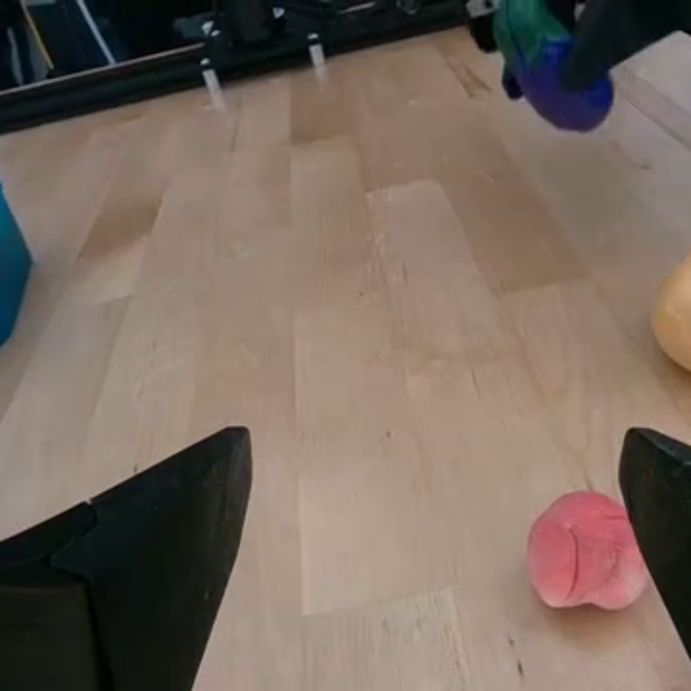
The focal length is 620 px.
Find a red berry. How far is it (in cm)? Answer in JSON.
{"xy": [590, 553], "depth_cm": 16.4}
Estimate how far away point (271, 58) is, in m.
0.608
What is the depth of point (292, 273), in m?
0.335
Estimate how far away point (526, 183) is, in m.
0.360
